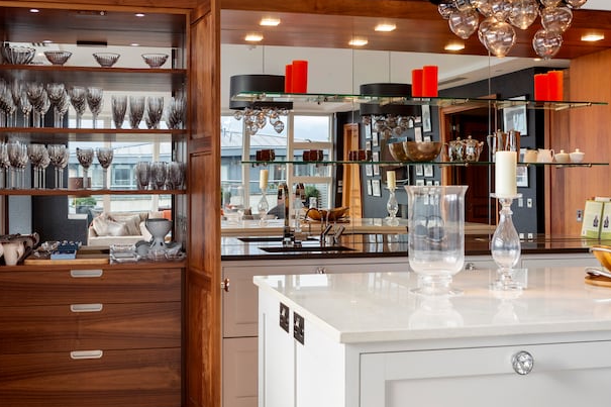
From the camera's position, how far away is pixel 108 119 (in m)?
3.99

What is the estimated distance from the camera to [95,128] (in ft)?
13.0

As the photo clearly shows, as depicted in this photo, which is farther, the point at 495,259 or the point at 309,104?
the point at 309,104

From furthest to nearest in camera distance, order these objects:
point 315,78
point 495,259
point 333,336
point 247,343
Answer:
1. point 315,78
2. point 247,343
3. point 495,259
4. point 333,336

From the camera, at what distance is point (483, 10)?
2.68 m

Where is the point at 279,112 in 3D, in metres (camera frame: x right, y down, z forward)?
(-0.15, -0.53, 4.41)

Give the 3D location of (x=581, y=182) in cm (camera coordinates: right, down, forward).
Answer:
(187, -14, 518)

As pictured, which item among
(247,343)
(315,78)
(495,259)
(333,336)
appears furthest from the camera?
(315,78)

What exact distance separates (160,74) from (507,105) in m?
2.18

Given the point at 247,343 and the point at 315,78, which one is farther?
the point at 315,78

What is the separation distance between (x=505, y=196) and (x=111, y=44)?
2.62m

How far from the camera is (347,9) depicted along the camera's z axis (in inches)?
162

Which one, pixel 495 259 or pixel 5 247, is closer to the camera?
pixel 495 259

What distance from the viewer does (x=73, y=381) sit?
3.83 meters

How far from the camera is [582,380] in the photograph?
6.86 feet

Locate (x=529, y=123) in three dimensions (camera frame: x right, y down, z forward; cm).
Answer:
(145, -52, 493)

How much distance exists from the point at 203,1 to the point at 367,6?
91 cm

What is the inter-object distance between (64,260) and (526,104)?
293 cm

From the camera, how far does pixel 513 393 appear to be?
205 centimetres

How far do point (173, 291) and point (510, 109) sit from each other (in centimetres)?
242

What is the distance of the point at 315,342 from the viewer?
2154 mm

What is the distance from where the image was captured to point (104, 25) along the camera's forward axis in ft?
13.2

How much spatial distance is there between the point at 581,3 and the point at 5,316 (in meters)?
2.95
